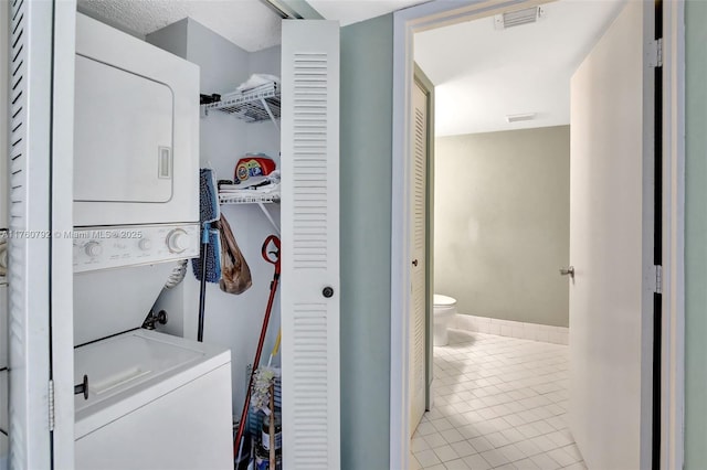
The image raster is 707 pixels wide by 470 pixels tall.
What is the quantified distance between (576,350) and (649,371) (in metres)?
0.83

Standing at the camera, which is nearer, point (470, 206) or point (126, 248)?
point (126, 248)

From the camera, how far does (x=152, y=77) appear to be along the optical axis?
1.25 metres

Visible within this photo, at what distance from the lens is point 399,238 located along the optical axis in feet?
5.26

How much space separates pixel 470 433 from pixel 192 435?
5.76 ft

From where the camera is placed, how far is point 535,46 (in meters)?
2.06

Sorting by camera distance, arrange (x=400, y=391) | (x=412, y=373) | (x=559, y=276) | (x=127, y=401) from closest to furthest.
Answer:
(x=127, y=401)
(x=400, y=391)
(x=412, y=373)
(x=559, y=276)

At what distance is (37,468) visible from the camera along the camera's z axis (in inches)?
25.0

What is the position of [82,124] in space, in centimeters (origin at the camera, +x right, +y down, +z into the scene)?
(-80, -33, 107)

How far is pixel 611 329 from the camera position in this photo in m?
1.56

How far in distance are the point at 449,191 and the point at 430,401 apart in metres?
2.61

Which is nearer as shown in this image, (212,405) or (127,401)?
(127,401)

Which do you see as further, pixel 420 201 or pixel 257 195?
pixel 420 201

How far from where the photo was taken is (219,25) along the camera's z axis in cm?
175

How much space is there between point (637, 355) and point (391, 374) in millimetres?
940

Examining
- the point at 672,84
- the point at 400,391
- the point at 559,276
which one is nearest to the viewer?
the point at 672,84

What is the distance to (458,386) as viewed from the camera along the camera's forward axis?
289cm

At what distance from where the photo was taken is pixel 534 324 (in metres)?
4.01

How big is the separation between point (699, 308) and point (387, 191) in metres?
1.13

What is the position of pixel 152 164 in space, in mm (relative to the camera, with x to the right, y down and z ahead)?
(-695, -243, 1253)

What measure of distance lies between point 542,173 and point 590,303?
8.24 feet

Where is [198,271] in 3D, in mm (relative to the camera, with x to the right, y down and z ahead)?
(-710, 169, 1652)

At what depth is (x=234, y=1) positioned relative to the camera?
1565 mm
